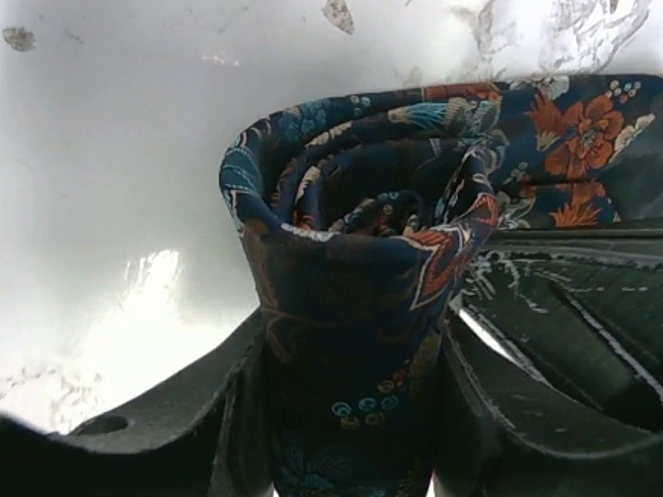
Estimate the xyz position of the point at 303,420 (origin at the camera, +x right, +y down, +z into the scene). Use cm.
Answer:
(-0.6, 3.4, 12.1)

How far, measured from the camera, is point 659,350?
0.147 m

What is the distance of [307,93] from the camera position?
159 mm

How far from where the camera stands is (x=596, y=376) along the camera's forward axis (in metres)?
0.157

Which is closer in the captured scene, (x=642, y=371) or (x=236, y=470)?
(x=236, y=470)

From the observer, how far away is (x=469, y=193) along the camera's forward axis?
5.25 inches

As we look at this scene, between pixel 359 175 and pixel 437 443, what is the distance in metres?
0.067

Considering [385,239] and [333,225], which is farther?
[333,225]

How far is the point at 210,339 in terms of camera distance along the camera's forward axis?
0.588 ft

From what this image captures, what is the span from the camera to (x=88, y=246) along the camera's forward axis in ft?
0.496

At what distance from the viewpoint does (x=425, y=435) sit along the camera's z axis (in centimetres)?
12.4

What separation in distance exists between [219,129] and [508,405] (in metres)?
0.102

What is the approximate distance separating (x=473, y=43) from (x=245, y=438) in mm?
135

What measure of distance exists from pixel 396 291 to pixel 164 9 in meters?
0.086

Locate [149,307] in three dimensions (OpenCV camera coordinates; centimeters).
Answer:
(-5.0, 1.6, 16.6)

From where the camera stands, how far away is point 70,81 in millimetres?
133

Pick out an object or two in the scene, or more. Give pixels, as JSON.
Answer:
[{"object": "half-rolled tie", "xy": [368, 266]}]

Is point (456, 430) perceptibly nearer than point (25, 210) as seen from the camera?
Yes
